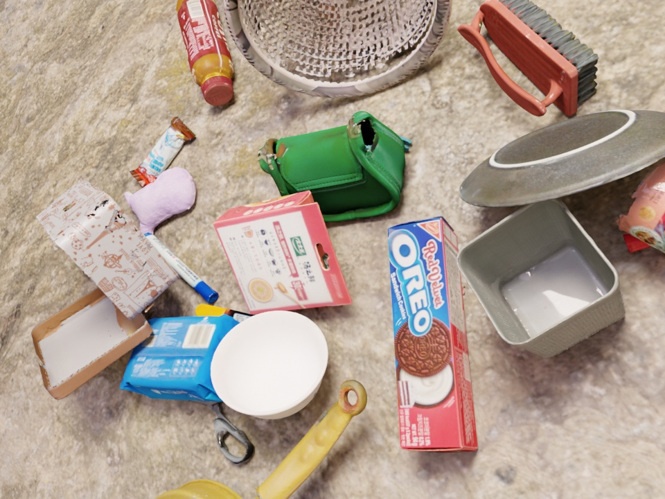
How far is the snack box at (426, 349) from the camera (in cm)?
57.9
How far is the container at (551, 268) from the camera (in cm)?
50.8
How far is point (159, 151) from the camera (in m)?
0.86
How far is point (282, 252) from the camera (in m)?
0.64
